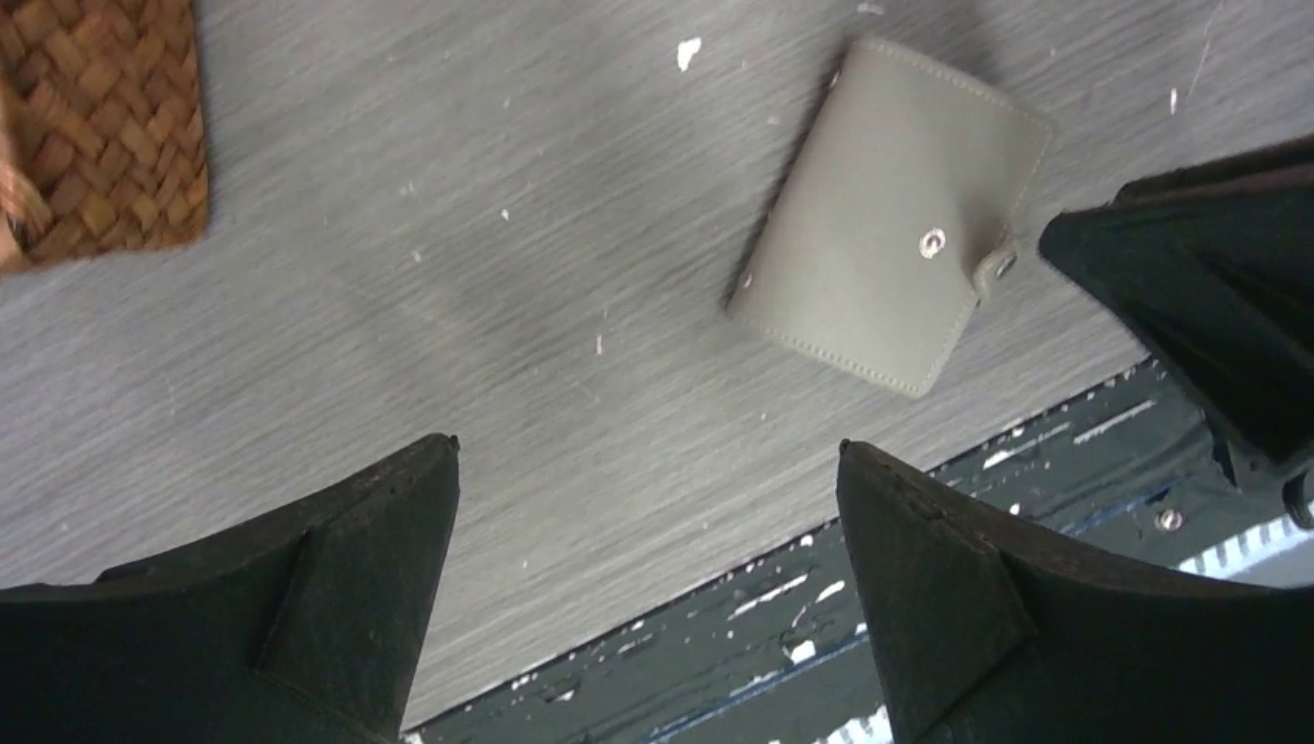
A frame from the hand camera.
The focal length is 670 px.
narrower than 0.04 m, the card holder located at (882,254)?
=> no
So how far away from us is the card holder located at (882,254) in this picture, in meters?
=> Close to 0.229 m.
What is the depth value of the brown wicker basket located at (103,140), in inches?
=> It's roughly 6.6 in from the lens.
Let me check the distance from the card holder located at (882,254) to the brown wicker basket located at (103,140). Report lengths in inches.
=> About 8.9 in, straight-line.
